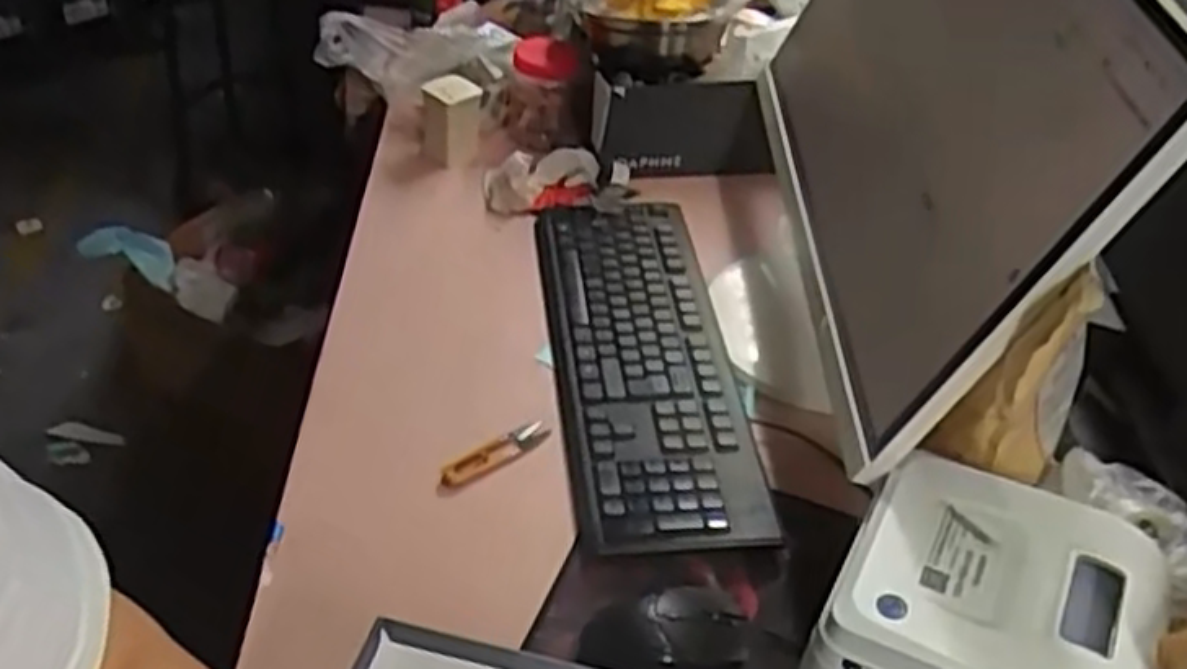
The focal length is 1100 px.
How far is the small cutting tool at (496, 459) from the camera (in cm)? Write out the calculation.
Edges: (439, 484), (549, 427)
Actual size across the line of sight ≈ 10.0 cm
Size in the image = √((549 − 439)² + (484 − 427)²) = 124 px
Depth = focal length × actual size / size in the image = 1100 × 10.0 / 124 = 88.7 cm
